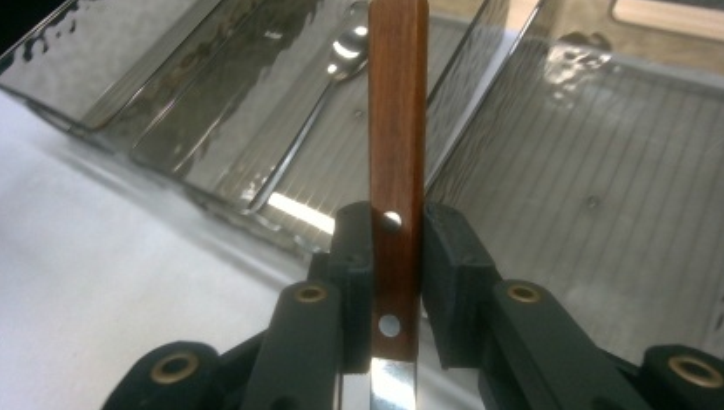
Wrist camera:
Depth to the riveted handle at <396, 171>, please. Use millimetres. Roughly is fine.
Approximately 86 millimetres
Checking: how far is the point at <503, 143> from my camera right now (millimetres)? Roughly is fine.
Approximately 271 millimetres
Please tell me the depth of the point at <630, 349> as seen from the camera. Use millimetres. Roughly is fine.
Approximately 202 millimetres
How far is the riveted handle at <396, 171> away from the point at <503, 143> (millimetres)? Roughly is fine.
Approximately 211 millimetres
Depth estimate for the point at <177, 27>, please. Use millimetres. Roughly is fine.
Approximately 408 millimetres
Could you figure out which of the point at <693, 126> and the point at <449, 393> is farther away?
The point at <693, 126>
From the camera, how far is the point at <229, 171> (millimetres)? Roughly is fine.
Approximately 304 millimetres
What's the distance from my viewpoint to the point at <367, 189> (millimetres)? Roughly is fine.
Approximately 275 millimetres
